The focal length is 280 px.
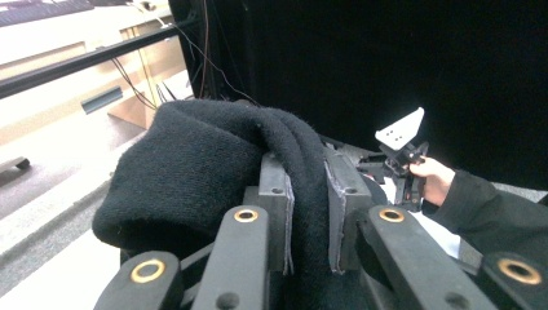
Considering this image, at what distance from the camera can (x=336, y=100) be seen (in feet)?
3.872

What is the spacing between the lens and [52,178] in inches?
58.82

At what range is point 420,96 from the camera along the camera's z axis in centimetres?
99.6

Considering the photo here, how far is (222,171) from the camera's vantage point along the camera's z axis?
0.099m

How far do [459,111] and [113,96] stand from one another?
1.561 metres

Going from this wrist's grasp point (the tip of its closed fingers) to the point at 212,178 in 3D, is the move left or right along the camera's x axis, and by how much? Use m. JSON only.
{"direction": "left", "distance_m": 0.031}

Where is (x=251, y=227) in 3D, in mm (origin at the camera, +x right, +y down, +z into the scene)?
(-5, 17, 66)

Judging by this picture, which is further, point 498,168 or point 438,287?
point 498,168

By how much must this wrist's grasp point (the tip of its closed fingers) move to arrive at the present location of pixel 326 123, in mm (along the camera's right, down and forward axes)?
(232, -148, 1159)

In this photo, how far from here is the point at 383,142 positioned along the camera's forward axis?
1.398ft

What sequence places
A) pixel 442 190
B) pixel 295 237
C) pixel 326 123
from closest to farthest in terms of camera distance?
1. pixel 295 237
2. pixel 442 190
3. pixel 326 123

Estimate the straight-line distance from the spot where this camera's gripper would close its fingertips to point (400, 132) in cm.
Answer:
35.4

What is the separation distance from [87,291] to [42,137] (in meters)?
1.094

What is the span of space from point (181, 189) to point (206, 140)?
1.9 cm

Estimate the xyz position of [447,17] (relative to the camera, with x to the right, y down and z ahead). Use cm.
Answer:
(52.3, -41.0, 82.9)

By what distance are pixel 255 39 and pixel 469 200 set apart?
110.2 cm

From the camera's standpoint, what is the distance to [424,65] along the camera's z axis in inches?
36.82

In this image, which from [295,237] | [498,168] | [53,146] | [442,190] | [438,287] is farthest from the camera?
[53,146]

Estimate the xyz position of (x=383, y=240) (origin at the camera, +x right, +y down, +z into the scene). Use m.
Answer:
(0.025, 0.019, 0.062)

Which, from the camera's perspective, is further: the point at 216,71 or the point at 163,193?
the point at 216,71

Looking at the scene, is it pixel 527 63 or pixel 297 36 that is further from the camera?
pixel 297 36

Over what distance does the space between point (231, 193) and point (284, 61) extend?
3.968 ft

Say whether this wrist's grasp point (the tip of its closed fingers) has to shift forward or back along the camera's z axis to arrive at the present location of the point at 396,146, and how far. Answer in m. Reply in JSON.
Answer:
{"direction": "forward", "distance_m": 0.292}

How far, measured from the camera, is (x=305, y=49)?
1.144 m

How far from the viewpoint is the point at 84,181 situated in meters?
1.484

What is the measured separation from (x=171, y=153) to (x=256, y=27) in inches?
49.40

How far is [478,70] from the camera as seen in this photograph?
86.6 cm
